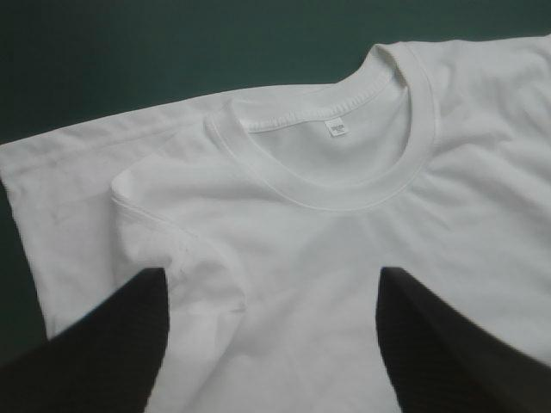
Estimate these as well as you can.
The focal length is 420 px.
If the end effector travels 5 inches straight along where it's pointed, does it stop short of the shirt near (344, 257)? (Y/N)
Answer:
Y
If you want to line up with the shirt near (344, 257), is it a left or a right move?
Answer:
Pretty sure it's right.
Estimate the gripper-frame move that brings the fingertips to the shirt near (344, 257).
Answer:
The gripper should go 2.2 inches to the right, 3.7 inches down and 7.1 inches forward.
